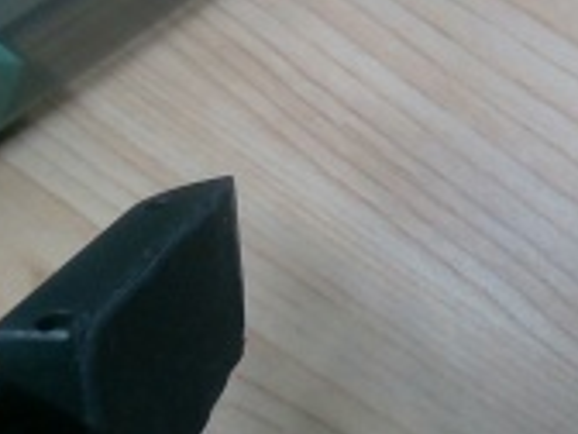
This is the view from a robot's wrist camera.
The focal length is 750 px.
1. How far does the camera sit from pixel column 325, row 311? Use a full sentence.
The image puts pixel column 325, row 311 at a depth of 12.4 centimeters.
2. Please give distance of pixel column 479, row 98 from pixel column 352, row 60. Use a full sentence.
Going straight from pixel column 479, row 98 to pixel column 352, row 60 covers 2.8 centimeters.
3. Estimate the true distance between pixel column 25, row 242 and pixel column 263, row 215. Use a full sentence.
Taking depth into account, pixel column 25, row 242 and pixel column 263, row 215 are 4.2 centimeters apart.
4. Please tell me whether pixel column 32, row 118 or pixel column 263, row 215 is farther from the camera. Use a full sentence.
Checking pixel column 32, row 118 against pixel column 263, row 215, the farther from the camera turns out to be pixel column 32, row 118.
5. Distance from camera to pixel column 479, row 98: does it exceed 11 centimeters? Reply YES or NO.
YES
